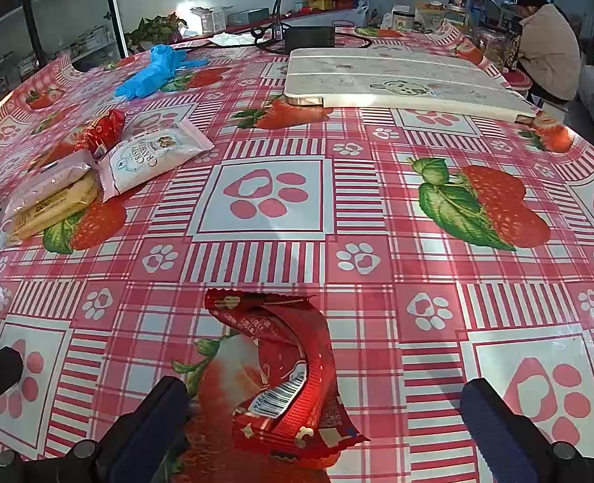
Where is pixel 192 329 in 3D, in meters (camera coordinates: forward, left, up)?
(0.126, 0.043, -0.035)

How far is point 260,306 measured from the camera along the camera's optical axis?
0.10 metres

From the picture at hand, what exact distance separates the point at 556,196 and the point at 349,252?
6.29 inches

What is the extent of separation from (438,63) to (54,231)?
16.87 inches

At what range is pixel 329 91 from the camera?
0.26 m

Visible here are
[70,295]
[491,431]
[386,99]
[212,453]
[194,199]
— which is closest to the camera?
[491,431]

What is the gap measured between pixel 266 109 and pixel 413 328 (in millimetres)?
217

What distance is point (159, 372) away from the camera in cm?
11.3

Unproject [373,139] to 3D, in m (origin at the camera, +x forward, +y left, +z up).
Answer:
(0.217, -0.052, 0.073)

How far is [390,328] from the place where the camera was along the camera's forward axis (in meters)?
0.12

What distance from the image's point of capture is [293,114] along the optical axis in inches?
9.93

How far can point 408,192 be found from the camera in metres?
0.17

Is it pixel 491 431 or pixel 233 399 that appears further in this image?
pixel 233 399

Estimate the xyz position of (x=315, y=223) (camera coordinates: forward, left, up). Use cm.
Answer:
(16.2, -0.9, 0.9)

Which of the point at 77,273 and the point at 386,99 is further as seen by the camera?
the point at 386,99

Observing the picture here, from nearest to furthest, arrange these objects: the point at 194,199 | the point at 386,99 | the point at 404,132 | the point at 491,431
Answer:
the point at 491,431, the point at 194,199, the point at 404,132, the point at 386,99

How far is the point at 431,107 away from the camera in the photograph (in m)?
0.25

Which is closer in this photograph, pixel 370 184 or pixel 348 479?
pixel 348 479

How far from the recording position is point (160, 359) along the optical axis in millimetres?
117

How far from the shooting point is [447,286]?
0.432 ft

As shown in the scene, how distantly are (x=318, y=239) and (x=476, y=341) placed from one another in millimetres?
84

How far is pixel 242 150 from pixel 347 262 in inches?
4.59

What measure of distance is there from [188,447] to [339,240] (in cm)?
11.0
